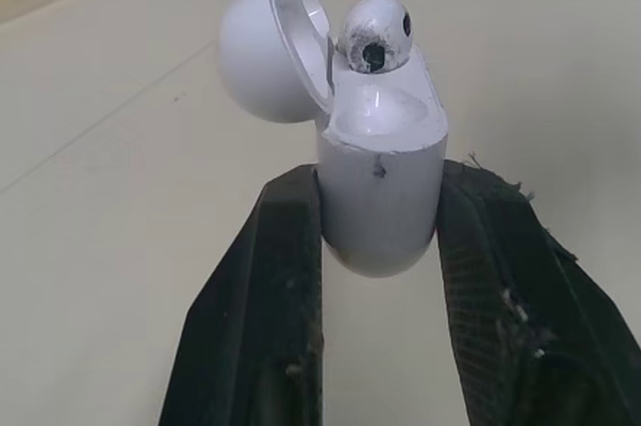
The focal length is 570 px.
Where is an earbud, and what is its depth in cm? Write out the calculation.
Pixel: (376, 44)
Endpoints: (342, 33), (411, 33)
Size in pixels = 411 − 342 = 69 px
Real size ≈ 1.1 cm
Distance from the camera = focal length × real size ÷ size in pixels = 570 × 1.1 ÷ 69 = 9.1 cm
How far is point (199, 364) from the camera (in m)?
0.060
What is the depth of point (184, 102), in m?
0.327
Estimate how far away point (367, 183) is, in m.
0.080
